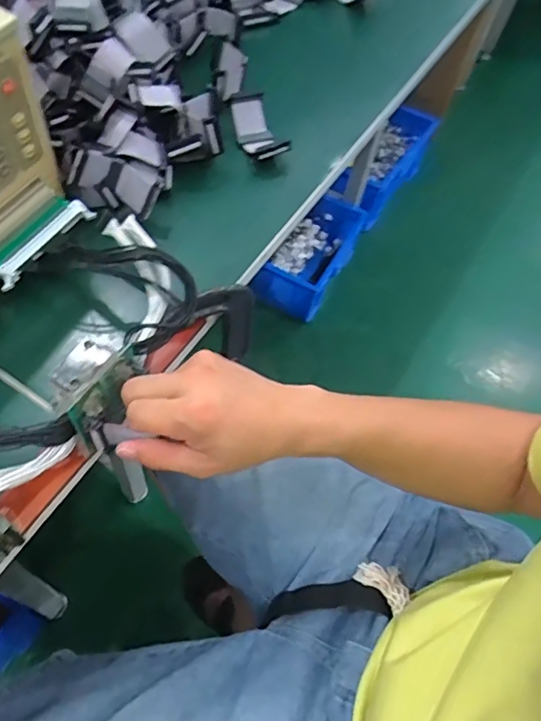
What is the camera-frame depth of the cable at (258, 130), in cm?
58.8
